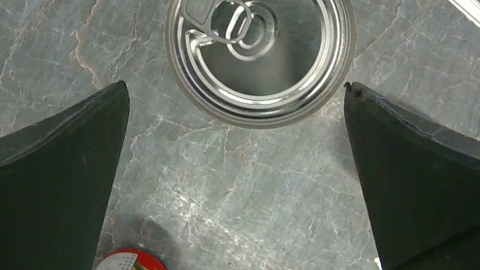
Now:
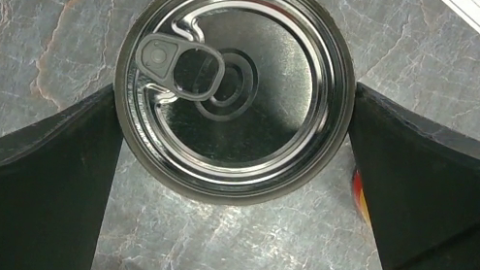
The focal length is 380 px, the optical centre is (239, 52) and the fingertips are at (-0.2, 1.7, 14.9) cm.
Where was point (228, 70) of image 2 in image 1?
[255, 19]
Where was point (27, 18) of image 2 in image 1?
out of view
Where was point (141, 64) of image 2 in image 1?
[185, 13]
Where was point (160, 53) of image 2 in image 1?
[200, 4]
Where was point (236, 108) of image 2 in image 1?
[259, 51]
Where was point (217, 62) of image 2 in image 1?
[246, 13]
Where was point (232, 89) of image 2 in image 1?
[257, 36]
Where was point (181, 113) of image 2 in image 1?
[215, 53]
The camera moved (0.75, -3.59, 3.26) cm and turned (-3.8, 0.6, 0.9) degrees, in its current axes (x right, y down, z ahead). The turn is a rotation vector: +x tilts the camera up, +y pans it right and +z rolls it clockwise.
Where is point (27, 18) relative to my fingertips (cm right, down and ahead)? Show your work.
In image 1: out of view, so can't triangulate
Depth ≈ 23.8 cm
Right of the camera = (x − centre x) × depth ÷ focal length = (27 − 239) × 23.8 ÷ 380 = -13.3 cm
Down from the camera = (y − centre y) × depth ÷ focal length = (18 − 52) × 23.8 ÷ 380 = -2.1 cm
From the fingertips = (right, down, depth) − fingertips = (-13.3, -2.1, 23.8) − (-0.2, 1.7, 14.9) = (-13.1, -3.8, 8.9) cm
Between the fingers? no
